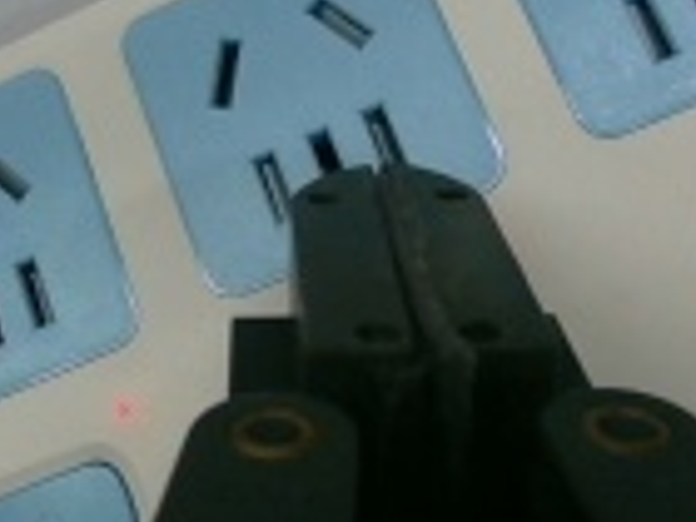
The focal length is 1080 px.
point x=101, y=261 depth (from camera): 11.7 centimetres.
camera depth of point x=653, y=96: 10.9 centimetres.
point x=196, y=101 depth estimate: 11.7 centimetres.
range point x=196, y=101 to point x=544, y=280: 4.2 centimetres.
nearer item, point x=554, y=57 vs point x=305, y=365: Point x=305, y=365.
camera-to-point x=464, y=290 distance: 8.1 centimetres.
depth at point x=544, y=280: 10.9 centimetres.
